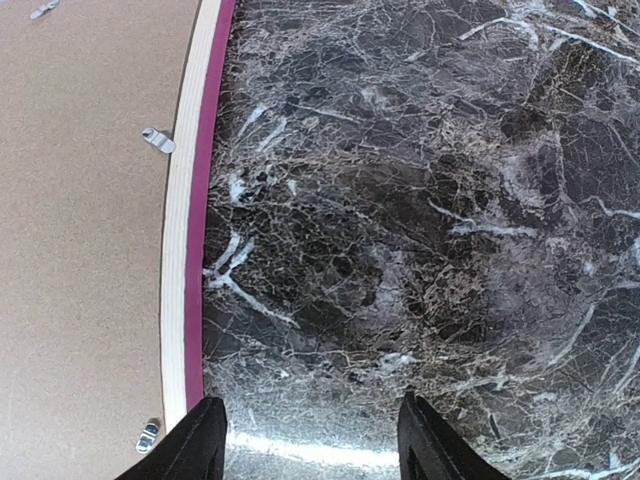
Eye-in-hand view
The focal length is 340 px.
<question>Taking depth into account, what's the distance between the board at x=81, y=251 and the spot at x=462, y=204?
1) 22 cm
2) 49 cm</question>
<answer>1</answer>
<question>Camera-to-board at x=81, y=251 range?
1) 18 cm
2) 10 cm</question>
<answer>1</answer>
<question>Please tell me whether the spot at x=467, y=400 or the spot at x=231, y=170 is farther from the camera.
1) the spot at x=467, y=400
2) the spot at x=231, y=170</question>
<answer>2</answer>
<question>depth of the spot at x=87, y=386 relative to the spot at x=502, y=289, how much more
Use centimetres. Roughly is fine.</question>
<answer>3 cm</answer>
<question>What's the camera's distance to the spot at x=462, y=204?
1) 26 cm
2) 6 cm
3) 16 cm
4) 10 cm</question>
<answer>3</answer>
